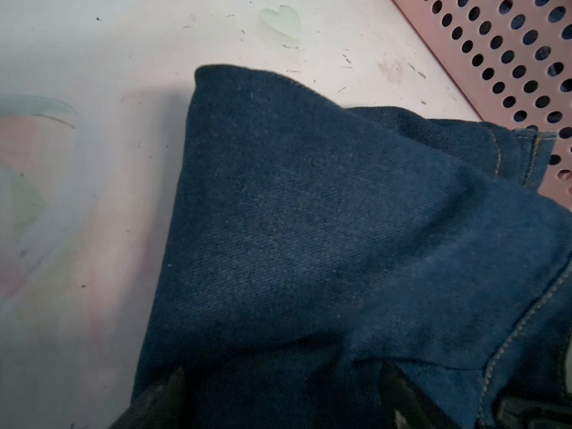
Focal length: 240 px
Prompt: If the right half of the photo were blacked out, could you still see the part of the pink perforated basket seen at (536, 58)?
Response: no

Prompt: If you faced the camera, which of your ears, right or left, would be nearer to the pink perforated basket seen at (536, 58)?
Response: left

